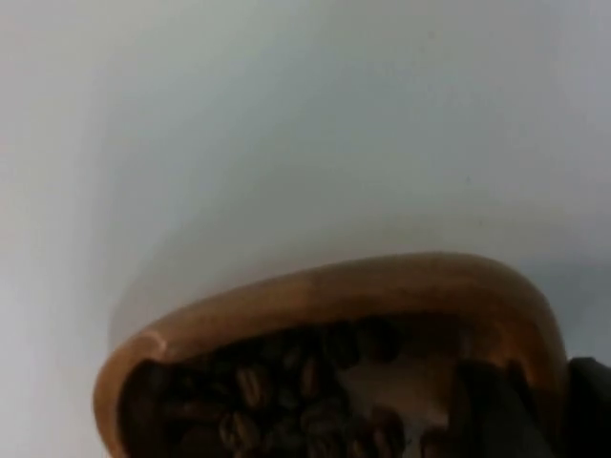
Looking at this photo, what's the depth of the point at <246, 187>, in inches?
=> Its depth is about 5.2 inches.
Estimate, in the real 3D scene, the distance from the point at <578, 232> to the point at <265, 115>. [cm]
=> Just about 7.5 centimetres.
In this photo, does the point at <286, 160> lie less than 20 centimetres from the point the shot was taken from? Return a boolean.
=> True
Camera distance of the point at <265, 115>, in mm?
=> Around 129 millimetres.
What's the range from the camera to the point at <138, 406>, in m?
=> About 0.127 metres.
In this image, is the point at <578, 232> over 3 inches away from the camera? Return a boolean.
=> True
